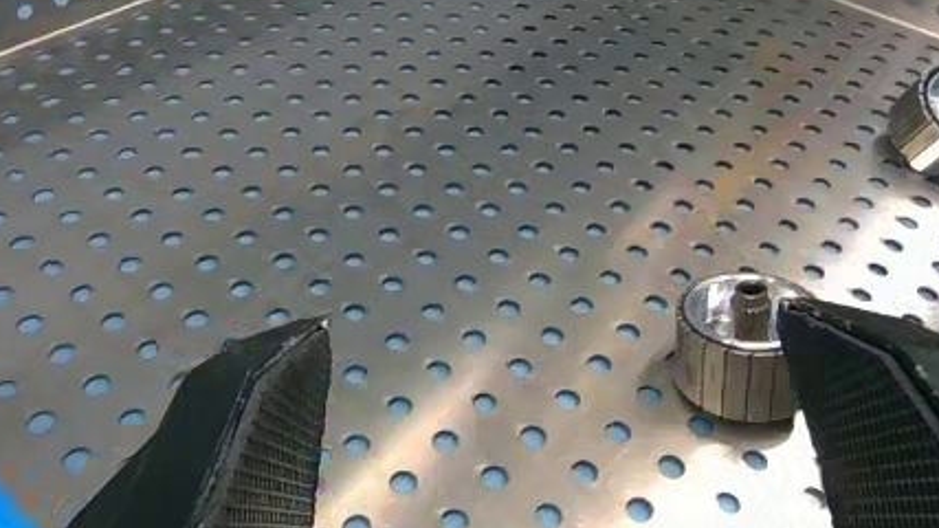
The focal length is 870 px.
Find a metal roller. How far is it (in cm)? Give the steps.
Pixel: (728, 366)
Edge pixels: (730, 418), (744, 273)
Apparent size = √((744 - 730)² + (418 - 273)²) = 146 px
Physical size ≈ 3.8 cm
Distance = focal length · physical size / apparent size = 870 · 3.8 / 146 = 22.6 cm
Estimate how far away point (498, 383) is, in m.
0.226
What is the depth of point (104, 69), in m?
0.318
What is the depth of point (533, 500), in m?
0.201
